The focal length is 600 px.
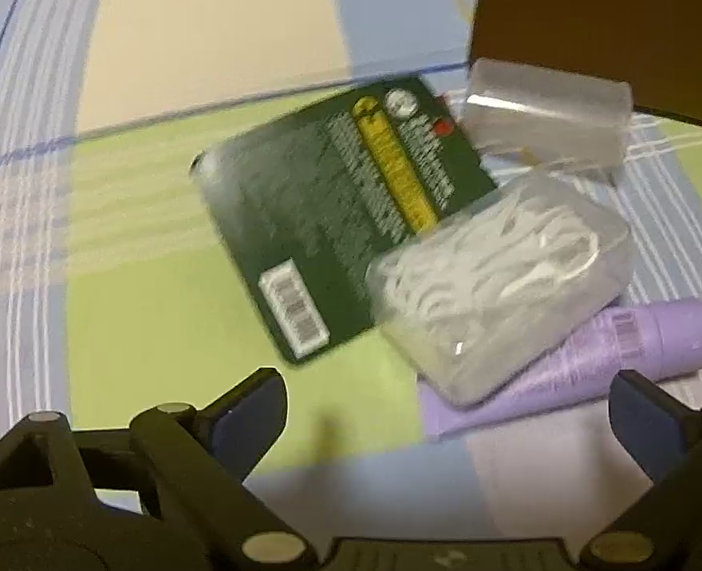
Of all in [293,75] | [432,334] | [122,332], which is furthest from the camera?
[293,75]

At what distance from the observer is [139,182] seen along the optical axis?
0.257 metres

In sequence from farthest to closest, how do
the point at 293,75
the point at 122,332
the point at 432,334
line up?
the point at 293,75 → the point at 122,332 → the point at 432,334

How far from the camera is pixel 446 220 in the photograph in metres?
0.213

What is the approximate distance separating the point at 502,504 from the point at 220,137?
0.643ft

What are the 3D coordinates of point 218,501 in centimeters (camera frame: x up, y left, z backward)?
(-2.9, 1.8, -7.4)

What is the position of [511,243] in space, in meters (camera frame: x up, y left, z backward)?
(0.014, -0.053, -0.193)

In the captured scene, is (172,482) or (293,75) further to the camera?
(293,75)

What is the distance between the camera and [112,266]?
0.240m

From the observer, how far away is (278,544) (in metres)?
0.066

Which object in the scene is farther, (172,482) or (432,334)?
(432,334)

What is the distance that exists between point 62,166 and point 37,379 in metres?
0.104

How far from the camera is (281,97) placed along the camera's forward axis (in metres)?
0.274

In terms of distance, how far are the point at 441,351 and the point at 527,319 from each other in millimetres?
30

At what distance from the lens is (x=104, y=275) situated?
0.238 metres

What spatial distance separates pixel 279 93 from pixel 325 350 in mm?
130

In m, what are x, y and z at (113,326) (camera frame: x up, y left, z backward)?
(-0.018, 0.097, -0.229)

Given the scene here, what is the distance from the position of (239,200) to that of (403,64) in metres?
0.121

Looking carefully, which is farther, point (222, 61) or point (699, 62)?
point (222, 61)

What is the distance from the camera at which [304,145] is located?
0.727 ft

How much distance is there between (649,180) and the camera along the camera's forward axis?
0.246 metres

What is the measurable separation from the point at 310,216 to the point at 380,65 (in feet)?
0.347

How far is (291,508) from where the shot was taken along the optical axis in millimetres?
197
